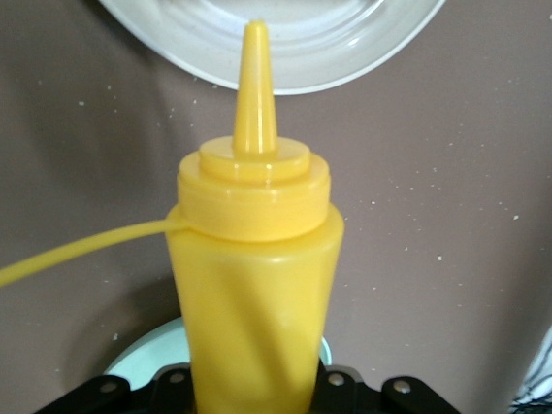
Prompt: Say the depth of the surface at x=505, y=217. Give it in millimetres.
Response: approximately 349 millimetres

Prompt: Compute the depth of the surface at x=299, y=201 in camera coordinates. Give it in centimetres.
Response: approximately 8.2 centimetres

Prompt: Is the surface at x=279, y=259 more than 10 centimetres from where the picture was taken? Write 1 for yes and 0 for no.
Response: 0

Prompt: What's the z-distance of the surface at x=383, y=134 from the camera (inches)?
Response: approximately 10.1 inches

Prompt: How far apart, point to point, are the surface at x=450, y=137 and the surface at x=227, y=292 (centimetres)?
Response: approximately 25.0 centimetres

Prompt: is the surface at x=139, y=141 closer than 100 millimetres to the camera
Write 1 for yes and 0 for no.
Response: 0

